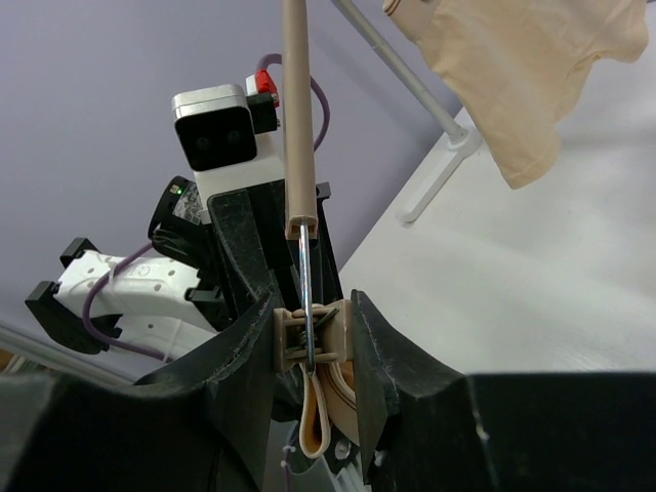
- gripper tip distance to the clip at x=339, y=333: 2 cm.
